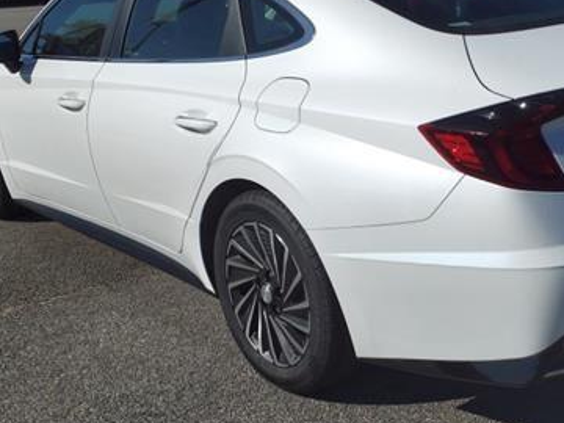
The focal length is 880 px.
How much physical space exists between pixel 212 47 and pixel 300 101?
66 cm

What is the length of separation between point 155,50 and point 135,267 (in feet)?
4.45

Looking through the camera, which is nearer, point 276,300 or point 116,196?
point 276,300

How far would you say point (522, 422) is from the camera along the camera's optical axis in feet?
9.32

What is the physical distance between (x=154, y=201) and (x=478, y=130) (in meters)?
1.63

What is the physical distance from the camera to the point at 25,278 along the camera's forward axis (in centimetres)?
456

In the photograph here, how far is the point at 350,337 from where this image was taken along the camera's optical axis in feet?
9.26

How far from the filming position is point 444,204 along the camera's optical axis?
7.75 feet

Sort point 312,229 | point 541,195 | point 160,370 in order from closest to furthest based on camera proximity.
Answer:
1. point 541,195
2. point 312,229
3. point 160,370

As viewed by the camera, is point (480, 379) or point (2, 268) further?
point (2, 268)

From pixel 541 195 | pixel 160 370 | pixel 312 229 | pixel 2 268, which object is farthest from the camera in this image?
pixel 2 268

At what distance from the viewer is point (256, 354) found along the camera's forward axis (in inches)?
128

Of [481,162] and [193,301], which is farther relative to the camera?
[193,301]

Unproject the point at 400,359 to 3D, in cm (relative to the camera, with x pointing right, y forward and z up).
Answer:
(36, 263, -44)

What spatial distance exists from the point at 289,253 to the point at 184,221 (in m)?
0.65

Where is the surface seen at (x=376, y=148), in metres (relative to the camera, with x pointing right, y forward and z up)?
(0.27, 2.53, 0.18)

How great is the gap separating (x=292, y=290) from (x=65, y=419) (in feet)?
3.08

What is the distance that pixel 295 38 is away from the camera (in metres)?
2.97

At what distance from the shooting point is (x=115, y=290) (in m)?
4.30

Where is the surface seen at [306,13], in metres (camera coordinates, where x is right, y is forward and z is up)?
(0.08, 2.96, 0.67)

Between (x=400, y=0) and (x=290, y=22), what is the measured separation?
0.39 metres

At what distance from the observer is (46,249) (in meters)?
4.93

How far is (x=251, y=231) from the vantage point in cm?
307
